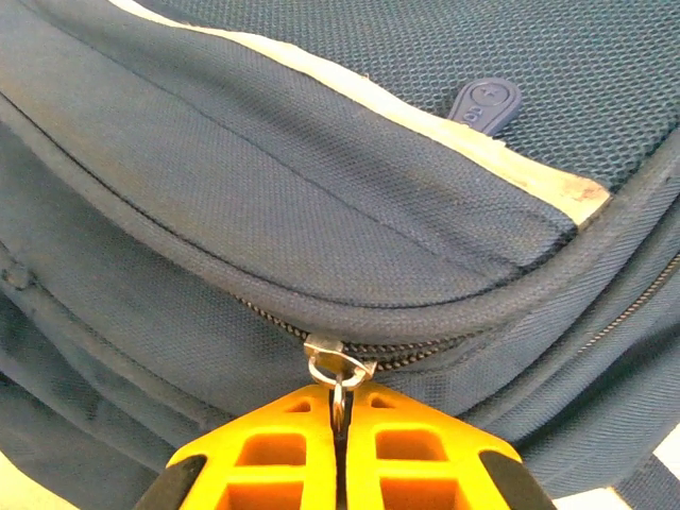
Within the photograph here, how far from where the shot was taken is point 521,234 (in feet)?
0.251

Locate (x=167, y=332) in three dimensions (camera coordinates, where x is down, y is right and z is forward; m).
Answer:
(0.021, -0.044, 0.109)

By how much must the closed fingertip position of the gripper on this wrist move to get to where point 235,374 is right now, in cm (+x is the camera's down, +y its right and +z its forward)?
(-0.4, -2.6, 1.0)

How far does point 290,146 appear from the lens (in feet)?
0.305

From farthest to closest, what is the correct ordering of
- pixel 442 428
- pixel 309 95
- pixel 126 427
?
pixel 126 427 > pixel 309 95 > pixel 442 428

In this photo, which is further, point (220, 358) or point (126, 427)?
point (126, 427)

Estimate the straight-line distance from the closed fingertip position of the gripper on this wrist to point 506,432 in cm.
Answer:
4.9

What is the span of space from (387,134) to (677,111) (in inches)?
2.26

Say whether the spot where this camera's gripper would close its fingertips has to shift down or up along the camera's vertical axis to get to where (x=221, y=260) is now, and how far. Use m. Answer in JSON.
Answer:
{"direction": "up", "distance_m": 0.033}

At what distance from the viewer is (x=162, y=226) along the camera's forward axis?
0.088 m

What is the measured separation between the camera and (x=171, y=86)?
10.2 centimetres

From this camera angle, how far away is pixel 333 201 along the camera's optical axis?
0.089m

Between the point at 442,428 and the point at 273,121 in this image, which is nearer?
the point at 442,428

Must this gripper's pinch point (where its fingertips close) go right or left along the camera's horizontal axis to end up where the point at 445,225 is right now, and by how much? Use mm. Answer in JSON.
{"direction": "right", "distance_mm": 21}

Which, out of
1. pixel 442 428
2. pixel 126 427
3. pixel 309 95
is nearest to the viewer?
pixel 442 428

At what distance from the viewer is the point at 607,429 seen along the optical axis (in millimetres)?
116

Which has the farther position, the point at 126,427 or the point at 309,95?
the point at 126,427

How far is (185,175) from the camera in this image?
91 mm

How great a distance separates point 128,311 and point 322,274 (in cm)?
6.6

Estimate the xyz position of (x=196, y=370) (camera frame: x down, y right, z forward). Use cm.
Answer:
(3.1, -3.6, 10.7)

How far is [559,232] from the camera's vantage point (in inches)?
3.01

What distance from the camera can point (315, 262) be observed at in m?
0.081

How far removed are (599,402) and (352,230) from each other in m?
0.090

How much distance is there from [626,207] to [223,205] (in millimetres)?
80

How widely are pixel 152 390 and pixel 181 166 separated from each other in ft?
0.208

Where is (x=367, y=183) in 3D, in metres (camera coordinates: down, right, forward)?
(-0.015, 0.007, 0.087)

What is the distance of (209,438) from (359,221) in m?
0.049
